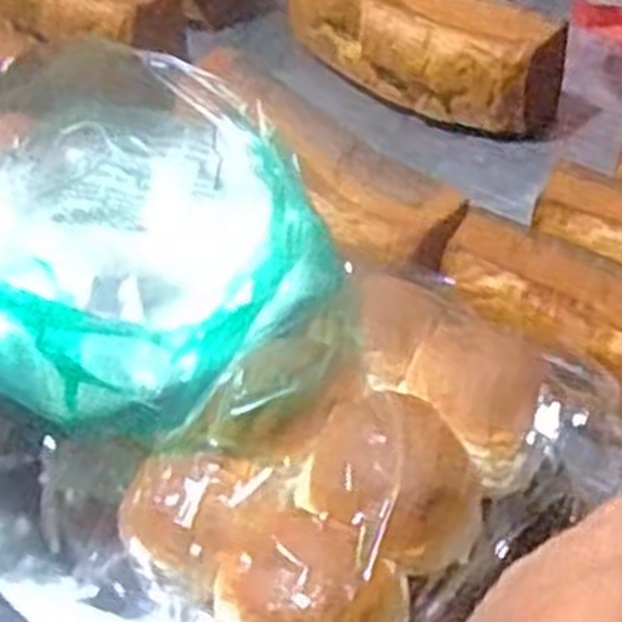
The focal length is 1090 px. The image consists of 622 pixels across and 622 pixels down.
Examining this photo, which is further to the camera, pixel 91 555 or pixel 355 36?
pixel 355 36

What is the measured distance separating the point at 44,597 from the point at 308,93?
1.336ft

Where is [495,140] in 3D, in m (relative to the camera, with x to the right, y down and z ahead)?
(0.132, -0.121, 0.769)

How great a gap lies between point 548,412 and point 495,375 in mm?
28

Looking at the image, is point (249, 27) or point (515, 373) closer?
point (515, 373)

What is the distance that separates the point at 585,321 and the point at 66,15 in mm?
432

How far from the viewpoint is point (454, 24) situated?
746mm

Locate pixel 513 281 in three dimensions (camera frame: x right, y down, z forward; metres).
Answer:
(0.109, -0.016, 0.577)

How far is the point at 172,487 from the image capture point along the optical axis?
43.9 cm

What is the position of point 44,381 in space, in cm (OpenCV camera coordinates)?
(-11.4, 3.0, 46.9)

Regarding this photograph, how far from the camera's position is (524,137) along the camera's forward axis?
765 millimetres

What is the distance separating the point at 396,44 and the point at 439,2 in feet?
0.136

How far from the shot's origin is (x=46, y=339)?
0.455 meters

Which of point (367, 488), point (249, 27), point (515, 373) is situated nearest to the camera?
point (367, 488)

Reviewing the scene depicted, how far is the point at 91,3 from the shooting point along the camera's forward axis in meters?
0.760

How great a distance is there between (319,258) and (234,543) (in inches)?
5.76

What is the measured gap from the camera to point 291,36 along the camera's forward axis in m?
0.863

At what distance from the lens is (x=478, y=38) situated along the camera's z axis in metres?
0.740

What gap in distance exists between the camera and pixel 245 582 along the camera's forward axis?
1.354ft

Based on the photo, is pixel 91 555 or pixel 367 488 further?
pixel 91 555

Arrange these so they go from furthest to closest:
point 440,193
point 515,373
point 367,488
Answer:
point 440,193 → point 515,373 → point 367,488

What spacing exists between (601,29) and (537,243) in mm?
317

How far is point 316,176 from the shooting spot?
65.5 cm
